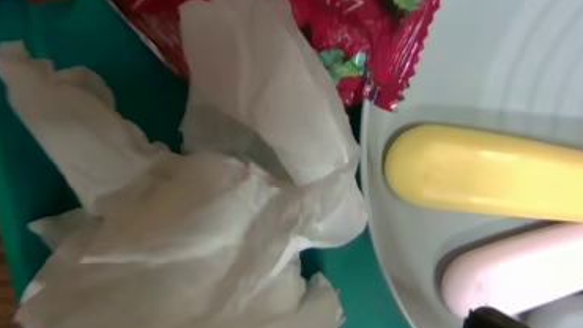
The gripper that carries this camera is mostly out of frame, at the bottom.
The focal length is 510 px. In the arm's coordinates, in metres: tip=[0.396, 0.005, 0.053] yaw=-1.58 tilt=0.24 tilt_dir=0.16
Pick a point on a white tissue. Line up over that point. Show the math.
White tissue: at (178, 317)
Where the gripper would land: (221, 293)
Offset right in the picture ≈ -0.009 m
Offset up in the picture ≈ -0.006 m
Picture right, in the arm's axes = (cos(yaw), sin(yaw)) = (cos(-1.58), sin(-1.58)) = (-0.009, -1.000)
Picture up, in the arm's axes = (-sin(yaw), cos(yaw)) = (1.000, -0.009)
Move = offset right * picture right + offset up * picture up = -0.009 * (-0.009, -1.000) + (-0.006) * (1.000, -0.009) = (-0.006, 0.009) m
New position = tip + move = (0.396, 0.005) + (-0.006, 0.009) = (0.390, 0.014) m
Distance to move = sqrt((-0.006)^2 + 0.009^2) = 0.011 m
Lined up already (within 0.02 m)? 0.011 < 0.02, so yes
